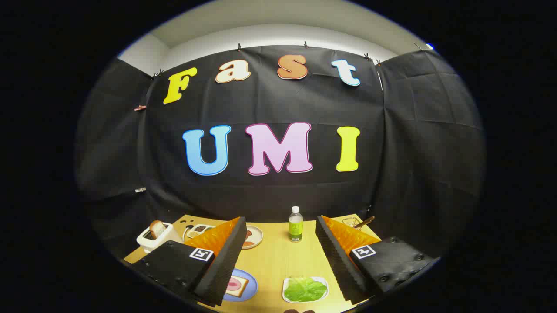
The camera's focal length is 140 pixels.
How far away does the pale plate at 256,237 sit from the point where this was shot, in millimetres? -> The distance between the lens and the pale plate at 256,237 is 611 millimetres.
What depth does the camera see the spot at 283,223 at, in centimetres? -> The camera sees the spot at 283,223 at a depth of 77.0 centimetres.
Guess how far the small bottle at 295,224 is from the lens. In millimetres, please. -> The range from the camera to the small bottle at 295,224 is 536 millimetres.
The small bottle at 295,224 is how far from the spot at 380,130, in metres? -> The distance from the spot at 380,130 to the small bottle at 295,224 is 0.883 metres.
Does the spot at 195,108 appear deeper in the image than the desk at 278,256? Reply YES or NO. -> YES.
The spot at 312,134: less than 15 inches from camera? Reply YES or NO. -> NO.
